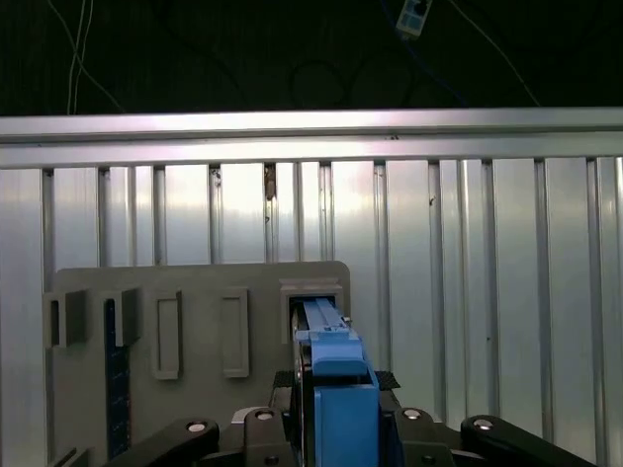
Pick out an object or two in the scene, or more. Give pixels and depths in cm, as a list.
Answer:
- disk (335, 386): 12.8 cm

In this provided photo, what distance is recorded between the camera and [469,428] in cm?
11.3

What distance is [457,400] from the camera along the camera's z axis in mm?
286

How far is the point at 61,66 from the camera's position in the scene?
44.25 inches

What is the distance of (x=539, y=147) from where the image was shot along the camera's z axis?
0.953 ft

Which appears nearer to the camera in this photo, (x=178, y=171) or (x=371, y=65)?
(x=178, y=171)

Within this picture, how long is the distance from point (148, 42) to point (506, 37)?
1.053 metres

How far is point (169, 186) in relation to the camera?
0.282 metres

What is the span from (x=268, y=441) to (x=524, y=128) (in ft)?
0.931

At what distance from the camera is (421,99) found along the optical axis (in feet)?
3.768

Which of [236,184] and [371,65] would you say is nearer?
[236,184]

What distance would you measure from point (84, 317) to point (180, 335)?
0.068m

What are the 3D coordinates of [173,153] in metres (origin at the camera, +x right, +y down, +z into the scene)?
(-0.100, -0.058, 0.283)

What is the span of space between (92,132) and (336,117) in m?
0.177

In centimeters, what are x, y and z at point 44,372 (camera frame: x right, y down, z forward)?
(-19.2, 10.0, 27.5)

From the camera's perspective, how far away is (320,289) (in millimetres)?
245

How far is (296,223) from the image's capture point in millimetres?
286
